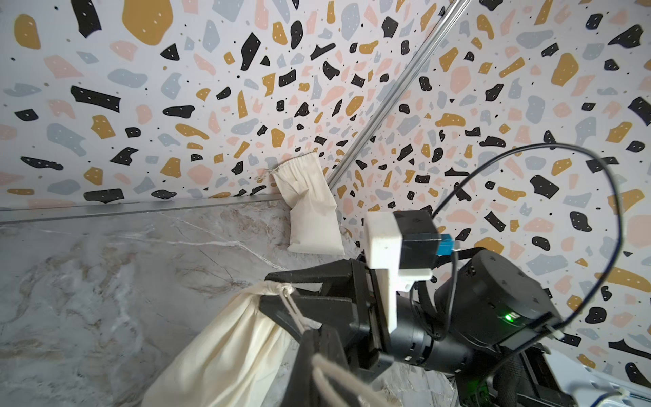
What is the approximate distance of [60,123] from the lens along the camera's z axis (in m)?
0.322

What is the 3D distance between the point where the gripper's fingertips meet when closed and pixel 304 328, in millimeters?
59

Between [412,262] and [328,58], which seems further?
[328,58]

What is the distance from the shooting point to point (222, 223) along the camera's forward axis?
55.8 cm

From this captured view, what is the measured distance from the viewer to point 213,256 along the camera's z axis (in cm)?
49.5

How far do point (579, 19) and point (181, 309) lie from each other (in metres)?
0.967

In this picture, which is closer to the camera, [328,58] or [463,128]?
[328,58]

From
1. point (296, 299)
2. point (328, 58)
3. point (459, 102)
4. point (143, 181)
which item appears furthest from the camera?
point (459, 102)

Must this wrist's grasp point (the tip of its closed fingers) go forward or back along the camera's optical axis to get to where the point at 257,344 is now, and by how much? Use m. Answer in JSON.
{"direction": "forward", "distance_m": 0.087}

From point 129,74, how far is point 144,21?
0.073 meters

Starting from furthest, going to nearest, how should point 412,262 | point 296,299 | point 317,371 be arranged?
point 296,299 → point 412,262 → point 317,371

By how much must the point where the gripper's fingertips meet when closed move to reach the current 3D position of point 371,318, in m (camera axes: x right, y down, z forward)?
(0.039, 0.027, 0.081)

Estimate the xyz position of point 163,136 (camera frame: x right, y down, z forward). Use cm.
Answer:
(-29.2, -13.1, 42.1)

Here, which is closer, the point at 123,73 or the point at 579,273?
the point at 123,73

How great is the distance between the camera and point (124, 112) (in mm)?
359

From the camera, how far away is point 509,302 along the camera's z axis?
6.27 inches

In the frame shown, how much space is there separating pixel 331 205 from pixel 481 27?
57.6 cm

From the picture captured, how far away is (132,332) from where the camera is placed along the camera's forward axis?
1.139ft

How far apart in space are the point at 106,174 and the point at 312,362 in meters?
0.524

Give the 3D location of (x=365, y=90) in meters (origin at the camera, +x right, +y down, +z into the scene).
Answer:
(0.127, -0.329, 0.658)

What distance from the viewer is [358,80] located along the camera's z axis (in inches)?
24.00

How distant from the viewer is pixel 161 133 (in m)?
0.417

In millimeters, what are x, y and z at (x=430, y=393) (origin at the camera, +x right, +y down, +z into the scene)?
(286, 444, 595)

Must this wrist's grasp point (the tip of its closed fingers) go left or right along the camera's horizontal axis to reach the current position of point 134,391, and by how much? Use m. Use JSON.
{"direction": "left", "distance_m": 0.257}

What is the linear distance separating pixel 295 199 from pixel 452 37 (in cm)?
60.5

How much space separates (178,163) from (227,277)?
0.814 ft

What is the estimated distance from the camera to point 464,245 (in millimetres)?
666
